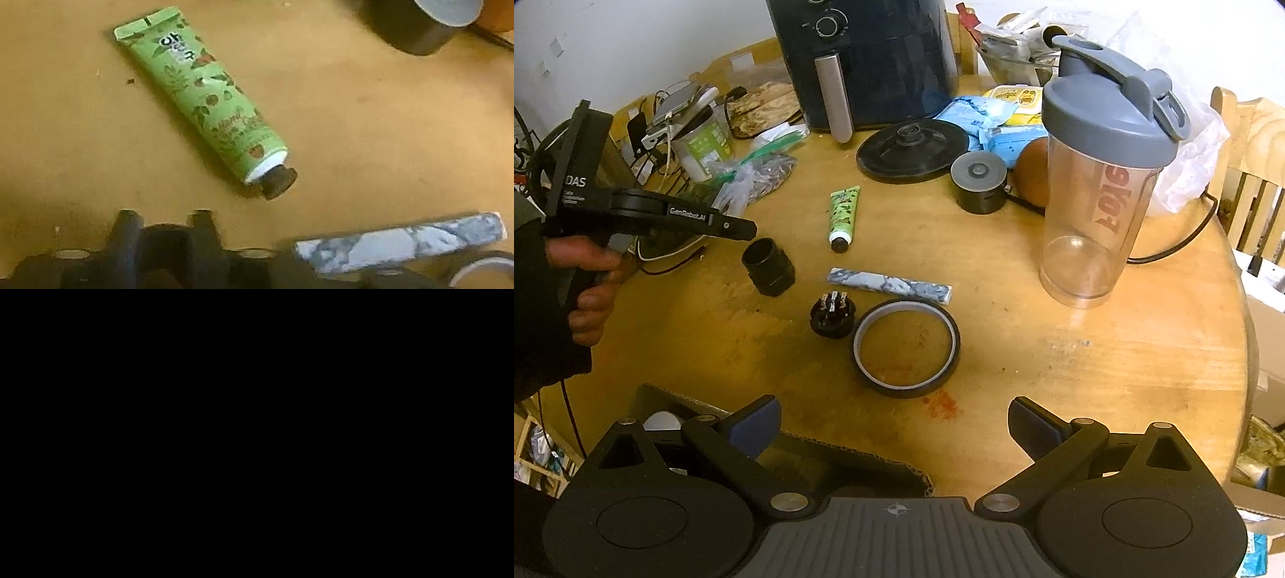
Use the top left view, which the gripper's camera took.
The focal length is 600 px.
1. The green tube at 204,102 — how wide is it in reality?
2.6 cm
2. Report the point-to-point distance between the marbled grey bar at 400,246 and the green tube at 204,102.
9.9 cm
